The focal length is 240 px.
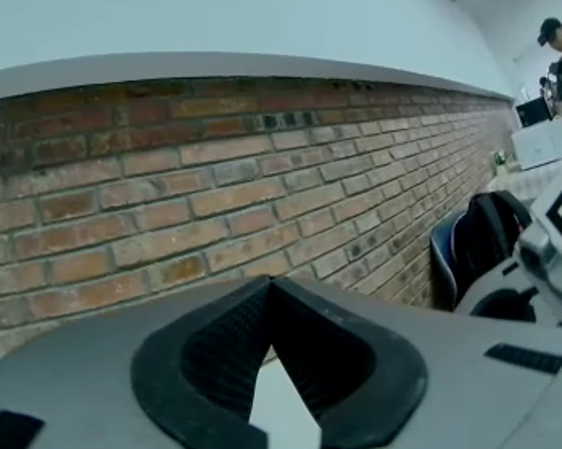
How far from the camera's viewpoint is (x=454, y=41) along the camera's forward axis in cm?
130.6

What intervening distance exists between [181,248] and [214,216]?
0.10 meters

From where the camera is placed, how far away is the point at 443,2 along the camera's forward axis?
1537mm

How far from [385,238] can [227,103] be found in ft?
2.14

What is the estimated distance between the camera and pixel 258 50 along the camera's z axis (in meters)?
0.45

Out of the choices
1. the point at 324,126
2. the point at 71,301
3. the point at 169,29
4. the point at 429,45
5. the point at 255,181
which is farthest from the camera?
the point at 429,45

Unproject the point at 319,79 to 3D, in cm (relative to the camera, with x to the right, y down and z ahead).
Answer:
(14.2, -48.7, 72.8)

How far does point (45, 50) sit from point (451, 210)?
1.51 m

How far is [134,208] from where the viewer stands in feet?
1.47

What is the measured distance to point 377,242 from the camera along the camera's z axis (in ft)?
2.56

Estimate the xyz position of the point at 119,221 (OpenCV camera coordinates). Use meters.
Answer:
(-0.319, 0.007, 0.435)

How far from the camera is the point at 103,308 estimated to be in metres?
0.41

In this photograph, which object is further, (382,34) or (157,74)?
(382,34)

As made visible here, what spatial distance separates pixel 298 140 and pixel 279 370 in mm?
577

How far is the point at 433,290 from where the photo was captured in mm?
928

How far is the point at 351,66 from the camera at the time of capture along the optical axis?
636 millimetres

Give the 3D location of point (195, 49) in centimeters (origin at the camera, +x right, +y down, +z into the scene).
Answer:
(-16.8, -33.9, 37.5)

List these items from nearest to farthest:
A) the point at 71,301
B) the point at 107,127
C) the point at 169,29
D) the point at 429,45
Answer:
the point at 169,29 < the point at 71,301 < the point at 107,127 < the point at 429,45

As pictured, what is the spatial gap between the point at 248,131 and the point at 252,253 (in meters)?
0.31

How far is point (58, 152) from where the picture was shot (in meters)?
0.37

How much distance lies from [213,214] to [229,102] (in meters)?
0.30

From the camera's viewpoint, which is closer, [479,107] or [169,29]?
[169,29]

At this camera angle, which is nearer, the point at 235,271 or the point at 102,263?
the point at 102,263
